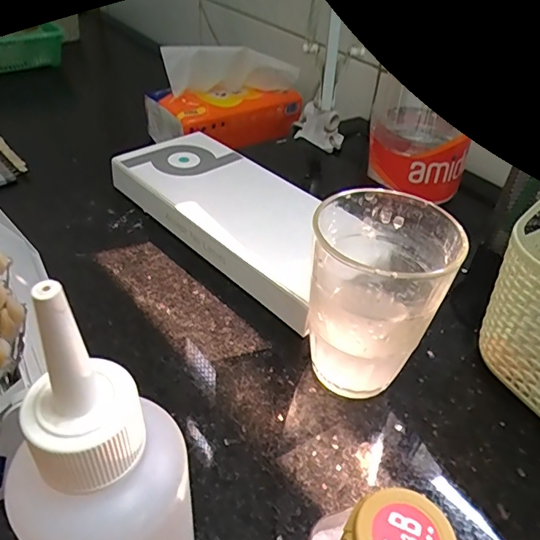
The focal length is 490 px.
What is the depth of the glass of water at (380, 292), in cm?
24.6
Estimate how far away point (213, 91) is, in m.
0.558
